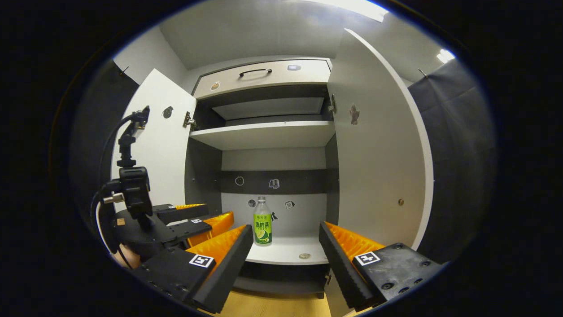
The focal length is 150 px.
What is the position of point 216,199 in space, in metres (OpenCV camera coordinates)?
(-0.291, 0.205, 0.573)

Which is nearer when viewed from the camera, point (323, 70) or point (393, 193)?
point (393, 193)

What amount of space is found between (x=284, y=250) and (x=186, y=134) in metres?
0.55

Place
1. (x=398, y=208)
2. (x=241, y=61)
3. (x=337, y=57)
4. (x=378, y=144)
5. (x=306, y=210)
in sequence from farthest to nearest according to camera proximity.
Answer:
1. (x=241, y=61)
2. (x=306, y=210)
3. (x=337, y=57)
4. (x=378, y=144)
5. (x=398, y=208)

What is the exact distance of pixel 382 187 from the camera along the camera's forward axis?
150 mm

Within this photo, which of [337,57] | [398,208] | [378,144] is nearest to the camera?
[398,208]

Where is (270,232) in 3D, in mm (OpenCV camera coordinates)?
(-41, 300, 446)

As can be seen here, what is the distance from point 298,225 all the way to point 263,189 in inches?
9.36

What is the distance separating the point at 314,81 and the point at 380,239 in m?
0.47

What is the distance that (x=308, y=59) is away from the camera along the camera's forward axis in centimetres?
40.7

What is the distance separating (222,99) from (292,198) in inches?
20.58

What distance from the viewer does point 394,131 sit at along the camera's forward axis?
0.402 feet

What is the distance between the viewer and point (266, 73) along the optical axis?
406mm

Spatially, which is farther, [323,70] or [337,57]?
[323,70]

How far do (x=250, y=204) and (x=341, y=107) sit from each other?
1.777 ft

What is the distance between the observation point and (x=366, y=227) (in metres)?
0.17

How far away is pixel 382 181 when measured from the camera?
15.2cm

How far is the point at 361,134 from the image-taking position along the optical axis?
0.695ft

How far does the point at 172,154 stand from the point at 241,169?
325mm

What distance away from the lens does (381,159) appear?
15.5 cm

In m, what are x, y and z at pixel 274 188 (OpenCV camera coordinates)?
(-0.028, 0.141, 0.586)

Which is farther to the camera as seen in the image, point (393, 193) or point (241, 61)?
point (241, 61)

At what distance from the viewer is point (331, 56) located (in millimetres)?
1215
